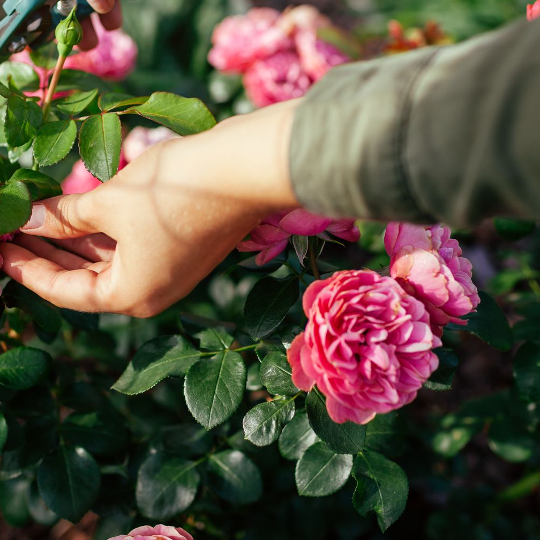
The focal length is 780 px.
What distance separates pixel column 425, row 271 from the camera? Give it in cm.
It's about 36.6 centimetres away.
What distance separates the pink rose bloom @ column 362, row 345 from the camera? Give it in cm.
It's about 35.2 centimetres away.
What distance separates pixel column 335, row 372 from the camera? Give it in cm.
It's about 34.3 centimetres away.
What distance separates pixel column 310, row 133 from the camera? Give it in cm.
It's about 34.4 centimetres away.
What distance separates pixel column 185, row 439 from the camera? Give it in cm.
It's about 46.5 centimetres away.
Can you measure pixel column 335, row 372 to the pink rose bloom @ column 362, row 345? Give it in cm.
approx 1.9 centimetres
